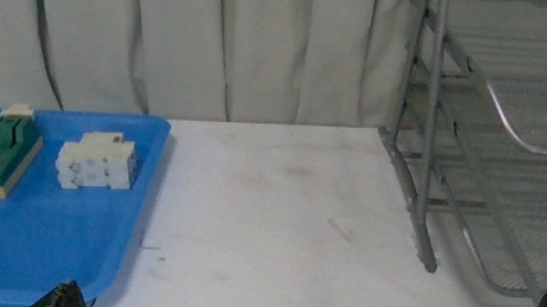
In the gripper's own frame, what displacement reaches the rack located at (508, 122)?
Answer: Right: 0.167m, down: 0.089m and forward: 0.264m
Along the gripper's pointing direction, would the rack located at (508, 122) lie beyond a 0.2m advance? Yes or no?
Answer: Yes
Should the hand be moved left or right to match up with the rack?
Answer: right
